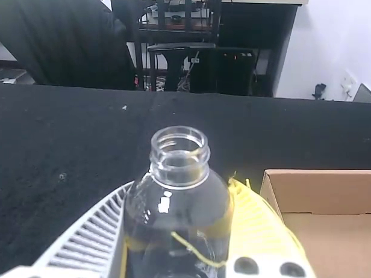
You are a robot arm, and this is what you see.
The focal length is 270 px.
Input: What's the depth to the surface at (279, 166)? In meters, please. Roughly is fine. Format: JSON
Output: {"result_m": 0.34}
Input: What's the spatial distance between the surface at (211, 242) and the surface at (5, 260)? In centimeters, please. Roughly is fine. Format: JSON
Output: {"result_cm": 21}
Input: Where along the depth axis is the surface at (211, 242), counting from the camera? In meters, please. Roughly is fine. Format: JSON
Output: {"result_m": 0.10}
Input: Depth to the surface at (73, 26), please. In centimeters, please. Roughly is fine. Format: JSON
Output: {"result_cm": 73}
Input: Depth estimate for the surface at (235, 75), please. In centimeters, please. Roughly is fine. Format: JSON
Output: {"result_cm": 161}
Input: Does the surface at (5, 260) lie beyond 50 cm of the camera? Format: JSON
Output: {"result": false}
